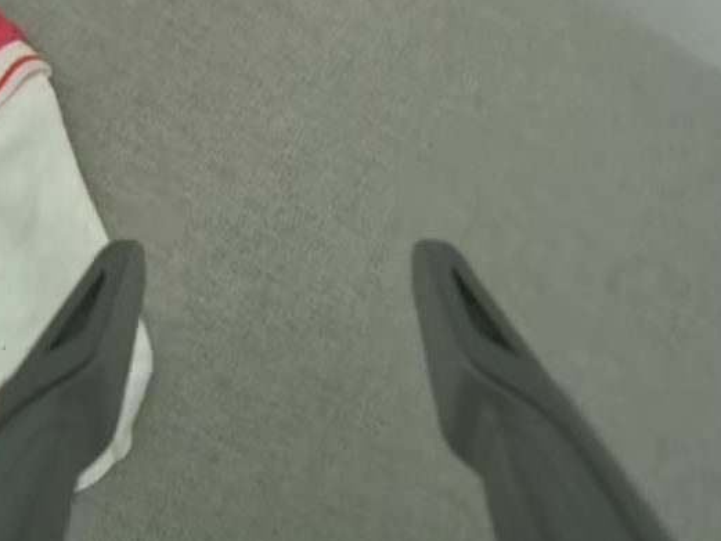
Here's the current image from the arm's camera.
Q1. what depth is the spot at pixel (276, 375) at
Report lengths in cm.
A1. 22.5 cm

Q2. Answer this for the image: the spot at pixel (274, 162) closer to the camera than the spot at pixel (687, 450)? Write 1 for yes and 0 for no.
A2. 1

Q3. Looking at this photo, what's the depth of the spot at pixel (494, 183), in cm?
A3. 27.9 cm

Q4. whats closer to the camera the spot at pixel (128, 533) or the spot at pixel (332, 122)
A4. The spot at pixel (128, 533)

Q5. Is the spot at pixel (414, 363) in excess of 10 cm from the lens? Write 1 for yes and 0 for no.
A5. 1

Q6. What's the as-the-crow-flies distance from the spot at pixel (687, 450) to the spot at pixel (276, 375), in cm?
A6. 17.1 cm

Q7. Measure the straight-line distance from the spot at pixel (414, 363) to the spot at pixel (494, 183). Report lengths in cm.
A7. 8.3 cm

